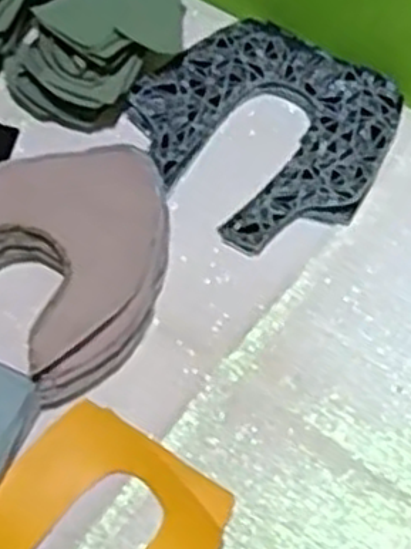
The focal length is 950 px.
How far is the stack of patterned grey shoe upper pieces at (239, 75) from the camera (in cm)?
72.5
